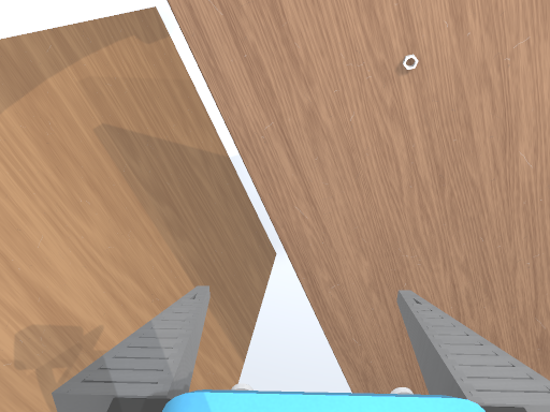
how far behind the nut at (407, 58), depth-wise, is the spot at (298, 268)?
A. 64 cm B. 14 cm C. 30 cm D. 136 cm
B
Depth order question: does the spot at (312, 115) come after the spot at (93, 11) going away from the camera?
A. Yes B. No
B
Find the distance between the spot at (120, 94) and the camera.
A. 75 cm B. 355 cm C. 163 cm
A
From this vantage point, how far off is the spot at (338, 138)?
A. 17 cm B. 34 cm
B
Estimate how far from the lens the spot at (401, 238) is.
A. 181 cm B. 38 cm C. 83 cm
B
What depth does the camera see the spot at (345, 280) at?
A. 43 cm B. 27 cm C. 66 cm
A
What is the direct line distance between the nut at (407, 58) and the spot at (401, 238)?
A. 12 cm B. 18 cm C. 27 cm
B
